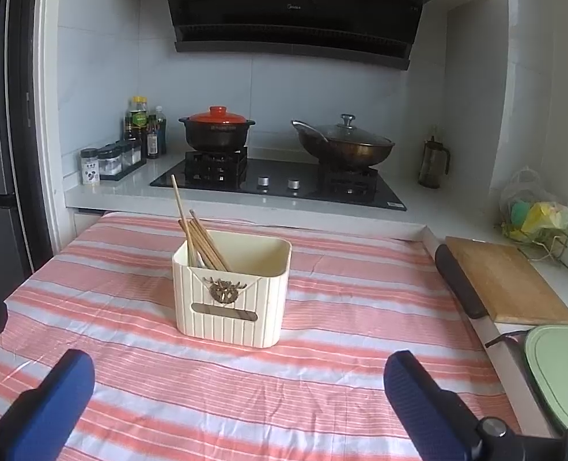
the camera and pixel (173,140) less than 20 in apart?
No
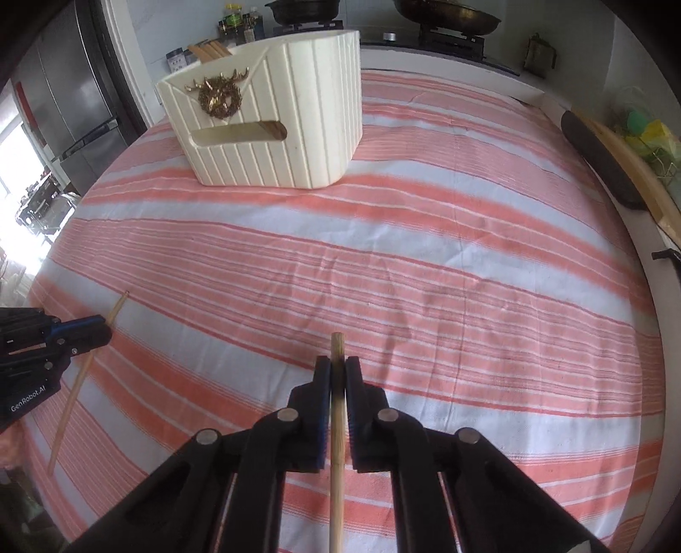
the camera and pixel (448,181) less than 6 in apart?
No
